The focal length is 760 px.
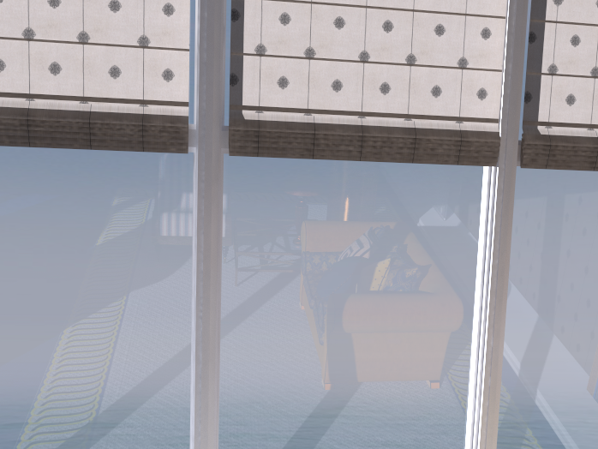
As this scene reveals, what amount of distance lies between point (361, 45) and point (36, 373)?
71.5 ft

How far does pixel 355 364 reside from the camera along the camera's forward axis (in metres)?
25.6

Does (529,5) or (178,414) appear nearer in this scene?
(178,414)

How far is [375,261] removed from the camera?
86.4ft

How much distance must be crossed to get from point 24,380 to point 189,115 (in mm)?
10186

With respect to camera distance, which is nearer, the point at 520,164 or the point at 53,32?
the point at 53,32

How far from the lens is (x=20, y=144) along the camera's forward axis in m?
3.60

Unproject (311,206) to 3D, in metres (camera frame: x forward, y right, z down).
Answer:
(26.54, 0.44, -0.63)

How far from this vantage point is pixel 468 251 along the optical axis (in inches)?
1054

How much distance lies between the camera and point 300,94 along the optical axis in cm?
373

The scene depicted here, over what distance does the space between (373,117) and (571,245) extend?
81.4 ft

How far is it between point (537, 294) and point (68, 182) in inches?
642

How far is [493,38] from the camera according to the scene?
3.81m

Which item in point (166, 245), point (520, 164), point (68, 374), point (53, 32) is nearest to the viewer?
point (53, 32)

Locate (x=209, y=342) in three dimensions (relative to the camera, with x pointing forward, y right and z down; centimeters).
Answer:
(376, -44, 58)

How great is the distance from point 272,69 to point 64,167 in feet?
73.9

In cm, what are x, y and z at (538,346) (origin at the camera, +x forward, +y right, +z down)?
(2616, 846, 430)

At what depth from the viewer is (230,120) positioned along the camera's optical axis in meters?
3.68

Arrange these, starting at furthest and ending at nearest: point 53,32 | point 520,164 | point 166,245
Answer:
1. point 166,245
2. point 520,164
3. point 53,32

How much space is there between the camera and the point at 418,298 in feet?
86.3

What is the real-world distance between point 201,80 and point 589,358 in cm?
2543

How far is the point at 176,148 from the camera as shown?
12.1ft
